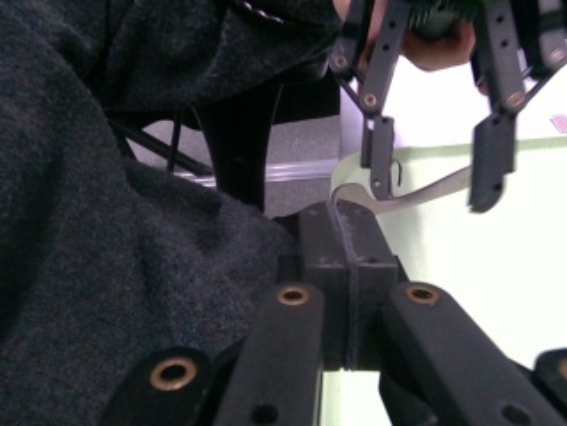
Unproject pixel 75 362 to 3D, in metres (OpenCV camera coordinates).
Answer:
(-0.112, 0.081, 0.211)

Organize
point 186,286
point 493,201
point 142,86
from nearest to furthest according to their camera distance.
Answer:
point 493,201, point 186,286, point 142,86

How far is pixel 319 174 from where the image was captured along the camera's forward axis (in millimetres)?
1460

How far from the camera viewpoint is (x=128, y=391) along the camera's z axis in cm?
5.5

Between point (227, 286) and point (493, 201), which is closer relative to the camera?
point (493, 201)

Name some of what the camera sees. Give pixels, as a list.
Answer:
- thin metal strip (420, 194)

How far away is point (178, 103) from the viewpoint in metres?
0.333

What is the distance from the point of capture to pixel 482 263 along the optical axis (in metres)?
0.249

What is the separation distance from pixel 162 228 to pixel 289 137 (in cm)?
131.9

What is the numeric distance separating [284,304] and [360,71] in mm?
153

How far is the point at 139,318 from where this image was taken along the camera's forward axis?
23.6 centimetres

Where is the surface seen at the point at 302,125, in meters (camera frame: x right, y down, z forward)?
(0.078, -0.360, 1.580)

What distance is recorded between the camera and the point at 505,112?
0.165 metres

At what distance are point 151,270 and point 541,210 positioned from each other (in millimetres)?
274

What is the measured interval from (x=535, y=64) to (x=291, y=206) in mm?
1241

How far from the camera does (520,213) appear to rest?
0.271 m

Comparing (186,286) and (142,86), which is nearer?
(186,286)

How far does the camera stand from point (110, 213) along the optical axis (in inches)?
9.90
